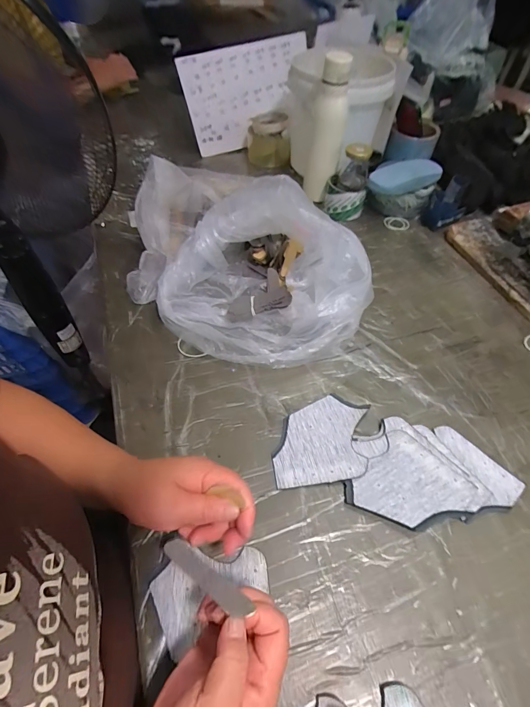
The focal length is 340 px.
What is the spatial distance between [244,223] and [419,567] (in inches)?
19.36

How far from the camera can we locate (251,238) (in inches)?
21.48

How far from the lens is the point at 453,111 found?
38.01 inches

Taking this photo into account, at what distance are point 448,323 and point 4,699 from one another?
60.6 centimetres

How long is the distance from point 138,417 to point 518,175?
0.92m

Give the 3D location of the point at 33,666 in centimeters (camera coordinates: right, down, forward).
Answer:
(-12.9, 17.4, 19.1)

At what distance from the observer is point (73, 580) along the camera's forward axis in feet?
0.76

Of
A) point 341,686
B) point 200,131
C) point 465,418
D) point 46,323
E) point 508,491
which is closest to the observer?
point 341,686

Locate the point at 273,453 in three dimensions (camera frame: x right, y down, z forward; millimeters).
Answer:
(10, 120, 411)

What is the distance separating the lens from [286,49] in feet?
2.74

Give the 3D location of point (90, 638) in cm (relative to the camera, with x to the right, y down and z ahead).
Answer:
(-11.6, 18.9, 22.7)

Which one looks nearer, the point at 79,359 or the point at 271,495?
the point at 271,495

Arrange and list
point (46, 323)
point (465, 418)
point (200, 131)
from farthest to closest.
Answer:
point (200, 131)
point (46, 323)
point (465, 418)

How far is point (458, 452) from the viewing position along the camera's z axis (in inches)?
16.31

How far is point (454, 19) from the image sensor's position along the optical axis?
873 mm

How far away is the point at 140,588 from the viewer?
32.4 cm

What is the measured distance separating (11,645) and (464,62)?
1.33 m

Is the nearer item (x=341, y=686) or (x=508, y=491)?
(x=341, y=686)

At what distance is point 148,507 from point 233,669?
0.12 meters

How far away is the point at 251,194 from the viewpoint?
507mm

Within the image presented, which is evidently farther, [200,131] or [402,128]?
[200,131]

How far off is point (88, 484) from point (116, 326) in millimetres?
290

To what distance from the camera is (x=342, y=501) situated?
38.3 cm
